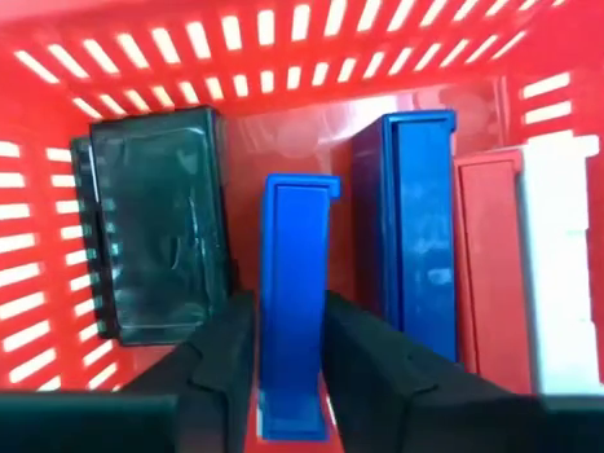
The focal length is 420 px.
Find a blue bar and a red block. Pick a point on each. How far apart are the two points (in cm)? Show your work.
Blue bar: pixel (292, 277), depth ≈ 8.5 cm
Red block: pixel (483, 260), depth ≈ 9.3 cm
Offset across the image ≈ 4.3 cm
Depth offset = 9.3 − 8.5 = 0.8 cm
Distance = √(offset across the image² + depth offset²) = √(4.3² + 0.8²) = 4.4 cm
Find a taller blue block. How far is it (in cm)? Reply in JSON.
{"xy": [415, 220], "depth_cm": 9.2}
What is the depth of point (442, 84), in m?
0.124
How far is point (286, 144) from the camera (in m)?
0.127
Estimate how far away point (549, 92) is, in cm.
11.2
